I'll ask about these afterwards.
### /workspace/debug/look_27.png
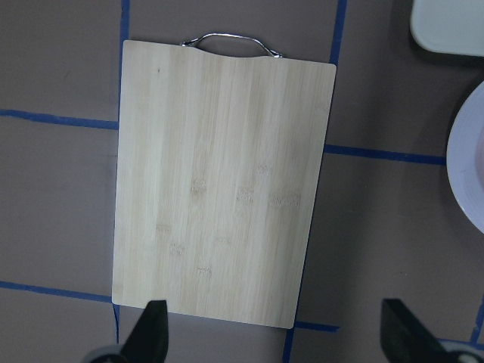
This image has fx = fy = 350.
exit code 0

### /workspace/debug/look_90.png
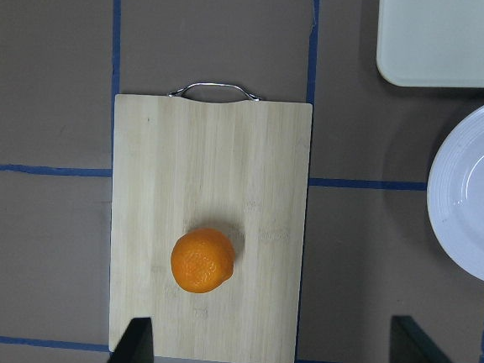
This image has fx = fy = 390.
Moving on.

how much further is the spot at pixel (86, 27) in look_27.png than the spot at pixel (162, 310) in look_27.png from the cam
~26.4 centimetres

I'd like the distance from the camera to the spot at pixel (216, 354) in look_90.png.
~49.7 centimetres

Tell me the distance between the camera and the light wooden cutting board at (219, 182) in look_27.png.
~42.5 centimetres

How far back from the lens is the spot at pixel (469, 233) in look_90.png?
~46.0 centimetres

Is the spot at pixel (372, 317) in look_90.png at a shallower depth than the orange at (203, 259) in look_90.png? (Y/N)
N

